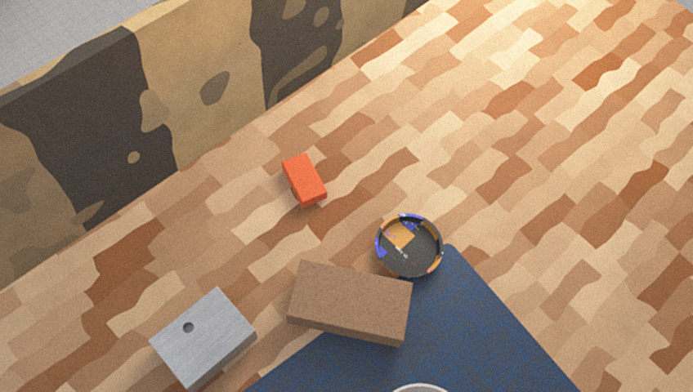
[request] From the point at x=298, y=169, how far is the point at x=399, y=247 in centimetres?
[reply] 15.4
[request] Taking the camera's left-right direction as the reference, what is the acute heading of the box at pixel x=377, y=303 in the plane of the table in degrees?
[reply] 11
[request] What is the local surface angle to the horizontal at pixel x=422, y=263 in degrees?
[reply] 0
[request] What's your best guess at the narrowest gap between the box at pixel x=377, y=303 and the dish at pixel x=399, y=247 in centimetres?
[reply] 1.2
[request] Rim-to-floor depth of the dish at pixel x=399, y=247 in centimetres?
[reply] 1.0
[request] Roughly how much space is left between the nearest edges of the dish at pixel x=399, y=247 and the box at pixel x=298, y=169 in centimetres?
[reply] 7.6
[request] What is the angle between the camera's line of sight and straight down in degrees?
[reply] 27
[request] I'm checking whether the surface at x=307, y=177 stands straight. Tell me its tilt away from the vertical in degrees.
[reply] 90
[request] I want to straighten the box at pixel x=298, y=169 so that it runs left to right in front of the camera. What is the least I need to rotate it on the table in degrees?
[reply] 63
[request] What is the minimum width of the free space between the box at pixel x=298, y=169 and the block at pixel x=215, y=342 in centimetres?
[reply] 14.1
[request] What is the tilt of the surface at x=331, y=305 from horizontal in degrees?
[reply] 0
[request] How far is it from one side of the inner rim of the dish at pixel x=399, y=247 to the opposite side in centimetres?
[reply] 7.3
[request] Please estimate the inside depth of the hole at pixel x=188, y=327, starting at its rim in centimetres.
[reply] 1.1
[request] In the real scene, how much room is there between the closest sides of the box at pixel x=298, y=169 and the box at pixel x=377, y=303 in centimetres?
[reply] 7.7
